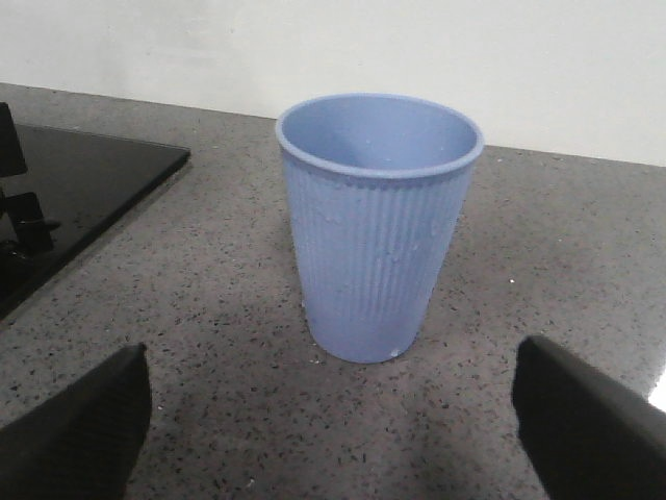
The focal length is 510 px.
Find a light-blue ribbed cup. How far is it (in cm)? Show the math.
Location: (391, 146)
Edges: (372, 94), (412, 342)
Size in pixels = sqrt((412 - 372)^2 + (342 - 94)^2) = 251 px
Real size: about 11.6 cm
Distance from the camera = focal length * real size / size in pixels = 510 * 11.6 / 251 = 23.6 cm
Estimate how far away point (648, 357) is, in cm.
25.1
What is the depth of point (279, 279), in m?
0.291
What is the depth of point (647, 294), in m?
0.292
